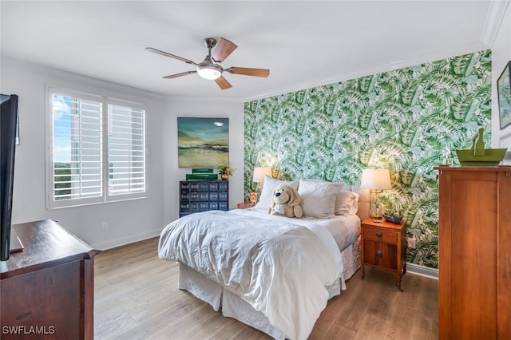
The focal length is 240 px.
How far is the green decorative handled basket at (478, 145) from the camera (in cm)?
165.5
